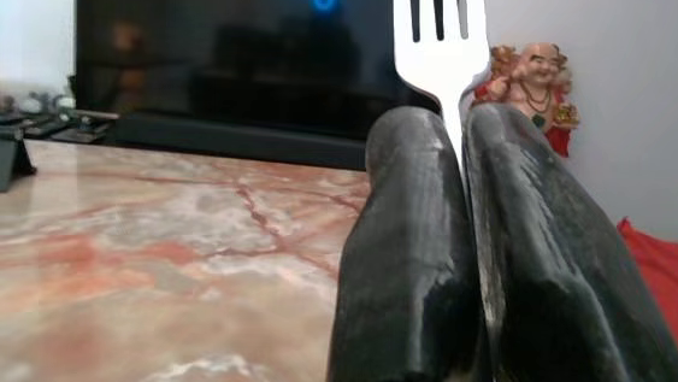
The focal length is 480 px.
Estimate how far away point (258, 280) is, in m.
0.462
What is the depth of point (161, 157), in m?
0.807
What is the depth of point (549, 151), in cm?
7.7
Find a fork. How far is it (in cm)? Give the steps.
Pixel: (442, 69)
Endpoints: (394, 40), (486, 39)
Size in the image = √((486 - 394)² + (40 - 39)²) = 92 px
Actual size ≈ 2.3 cm
Distance from the camera = focal length × actual size / size in the image = 480 × 2.3 / 92 = 12.0 cm
